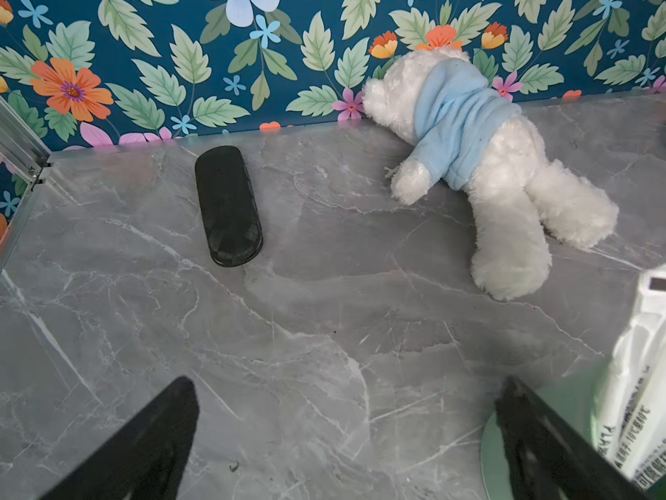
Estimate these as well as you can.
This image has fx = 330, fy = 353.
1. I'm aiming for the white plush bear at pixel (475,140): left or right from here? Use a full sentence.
To grasp the white plush bear, the jaws have to slide right.
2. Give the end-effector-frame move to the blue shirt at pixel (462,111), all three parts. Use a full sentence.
My fingers reach the blue shirt once I move 119 millimetres right, 11 millimetres up and 300 millimetres forward.
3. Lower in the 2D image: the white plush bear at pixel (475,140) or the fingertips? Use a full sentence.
In the 2D image, the fingertips appear lower than the white plush bear at pixel (475,140).
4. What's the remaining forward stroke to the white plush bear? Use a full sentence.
The fingertips would draw even with the white plush bear after a forward move of 274 millimetres.
